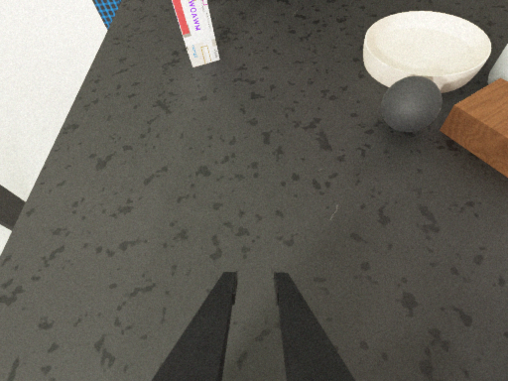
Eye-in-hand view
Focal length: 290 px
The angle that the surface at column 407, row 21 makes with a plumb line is 6 degrees.
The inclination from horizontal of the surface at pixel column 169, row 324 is 0 degrees.
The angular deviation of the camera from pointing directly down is 34 degrees.
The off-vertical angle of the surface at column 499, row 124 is 89 degrees.
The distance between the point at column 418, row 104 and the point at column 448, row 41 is 0.147 m.
